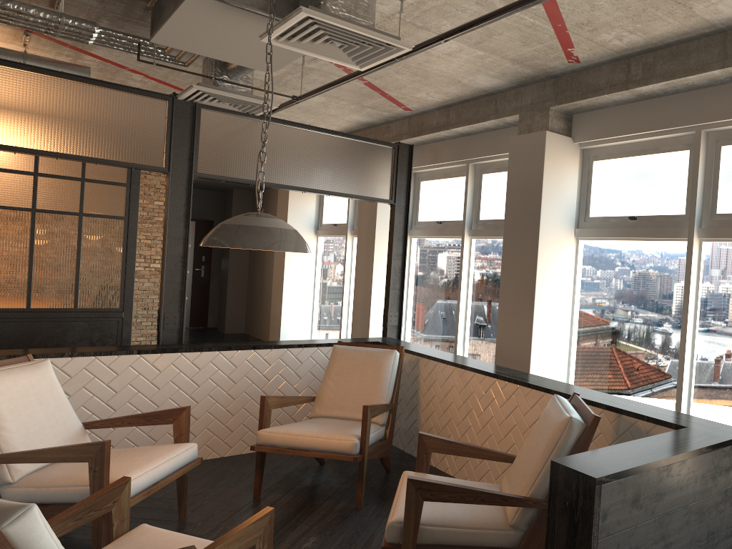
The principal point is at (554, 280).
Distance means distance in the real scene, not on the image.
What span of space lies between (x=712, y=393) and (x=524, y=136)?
255 cm

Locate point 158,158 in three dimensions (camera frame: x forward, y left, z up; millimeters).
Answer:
(4677, 3119, 961)

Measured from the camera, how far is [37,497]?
2.74m

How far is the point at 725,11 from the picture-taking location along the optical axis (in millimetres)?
3410

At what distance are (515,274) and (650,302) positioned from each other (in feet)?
3.82

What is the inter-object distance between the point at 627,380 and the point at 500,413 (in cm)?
120

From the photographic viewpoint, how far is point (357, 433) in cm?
377

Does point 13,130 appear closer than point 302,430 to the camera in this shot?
No

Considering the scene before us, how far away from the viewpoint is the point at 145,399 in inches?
160

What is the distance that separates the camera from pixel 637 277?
184 inches

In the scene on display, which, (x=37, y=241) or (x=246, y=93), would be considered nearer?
(x=246, y=93)

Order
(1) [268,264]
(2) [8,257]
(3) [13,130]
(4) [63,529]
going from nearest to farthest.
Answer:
(4) [63,529], (3) [13,130], (2) [8,257], (1) [268,264]

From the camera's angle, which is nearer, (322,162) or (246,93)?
(246,93)

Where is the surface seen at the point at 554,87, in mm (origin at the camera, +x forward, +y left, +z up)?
(4812, 7, 1561)

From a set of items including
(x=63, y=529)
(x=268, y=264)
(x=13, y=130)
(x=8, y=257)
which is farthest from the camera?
(x=268, y=264)

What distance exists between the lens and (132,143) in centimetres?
456

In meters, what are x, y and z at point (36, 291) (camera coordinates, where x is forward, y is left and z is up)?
(5.02, 4.37, -0.09)

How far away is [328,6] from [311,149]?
264cm

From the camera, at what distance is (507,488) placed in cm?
295

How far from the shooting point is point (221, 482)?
3.94 meters

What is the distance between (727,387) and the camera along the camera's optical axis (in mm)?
4083

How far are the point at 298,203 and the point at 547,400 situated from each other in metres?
6.76

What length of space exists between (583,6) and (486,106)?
2.14 metres
